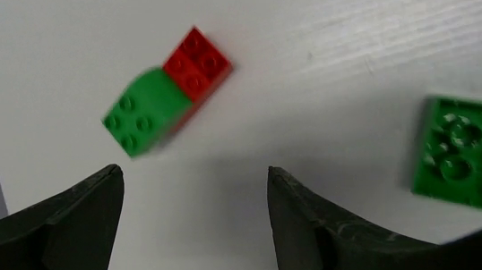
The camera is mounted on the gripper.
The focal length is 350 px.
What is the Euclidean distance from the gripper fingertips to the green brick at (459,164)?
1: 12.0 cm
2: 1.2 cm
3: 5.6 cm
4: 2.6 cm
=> 1
